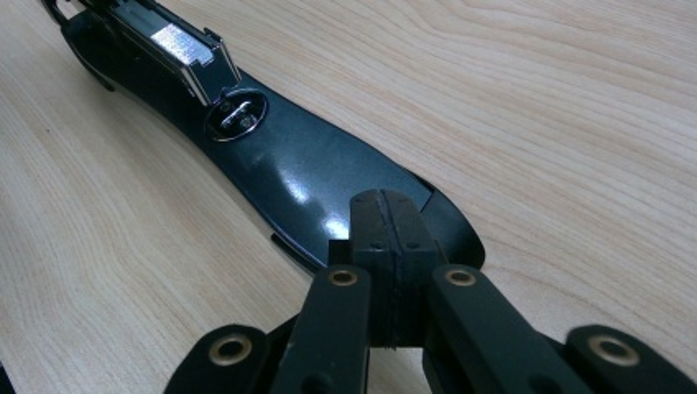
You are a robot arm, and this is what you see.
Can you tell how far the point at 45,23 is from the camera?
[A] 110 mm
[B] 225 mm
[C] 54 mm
B
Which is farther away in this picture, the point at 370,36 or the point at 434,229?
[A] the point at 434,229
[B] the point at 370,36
B
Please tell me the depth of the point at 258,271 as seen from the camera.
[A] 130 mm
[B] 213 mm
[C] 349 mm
A
